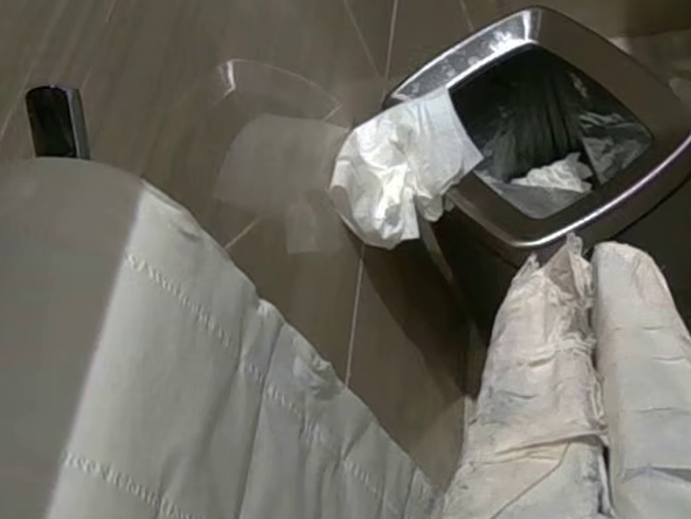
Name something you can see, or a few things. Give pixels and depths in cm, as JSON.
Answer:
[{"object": "wall-mounted roll", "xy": [32, 373], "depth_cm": 20.2}]

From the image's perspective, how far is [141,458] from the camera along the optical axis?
0.205 metres

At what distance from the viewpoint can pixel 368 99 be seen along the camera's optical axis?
0.740m

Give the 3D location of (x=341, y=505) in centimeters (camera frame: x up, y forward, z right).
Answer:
(-8.2, 29.1, 0.0)

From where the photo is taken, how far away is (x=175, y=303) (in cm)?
23.3

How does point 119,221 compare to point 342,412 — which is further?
point 342,412

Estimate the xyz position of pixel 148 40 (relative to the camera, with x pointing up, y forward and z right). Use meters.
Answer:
(0.097, 0.425, -0.085)

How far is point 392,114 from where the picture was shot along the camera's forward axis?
68.6cm

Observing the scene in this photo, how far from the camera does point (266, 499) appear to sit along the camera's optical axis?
0.820 feet

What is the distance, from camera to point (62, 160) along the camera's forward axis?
9.72 inches

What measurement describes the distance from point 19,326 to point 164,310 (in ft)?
0.110

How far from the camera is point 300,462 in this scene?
27.2 centimetres

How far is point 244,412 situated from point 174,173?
204mm

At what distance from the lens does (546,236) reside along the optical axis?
0.593 meters

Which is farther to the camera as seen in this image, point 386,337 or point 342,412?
point 386,337

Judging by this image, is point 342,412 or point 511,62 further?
point 511,62

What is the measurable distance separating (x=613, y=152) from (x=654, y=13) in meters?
0.471

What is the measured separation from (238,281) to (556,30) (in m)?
0.536
